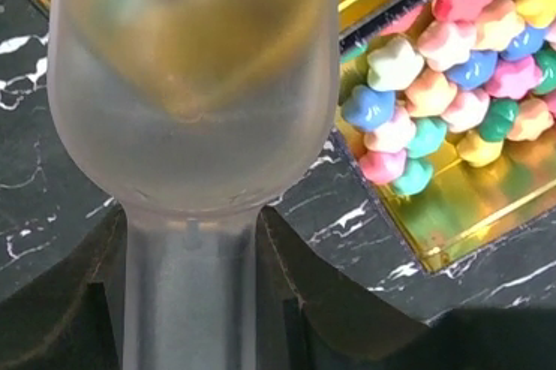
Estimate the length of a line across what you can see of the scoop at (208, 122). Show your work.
Actual size ≈ 5.2 cm
Endpoints: (54, 122), (331, 122)
Apparent size = 331 - 54 = 277 px
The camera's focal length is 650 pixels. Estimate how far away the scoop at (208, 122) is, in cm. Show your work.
Depth = focal length * actual size / apparent size = 650 * 5.2 / 277 = 12.2 cm
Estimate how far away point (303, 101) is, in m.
0.119
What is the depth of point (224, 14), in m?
0.113
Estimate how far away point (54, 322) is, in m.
0.078
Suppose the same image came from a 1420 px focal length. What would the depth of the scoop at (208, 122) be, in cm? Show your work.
Depth = focal length * actual size / apparent size = 1420 * 5.2 / 277 = 26.7 cm
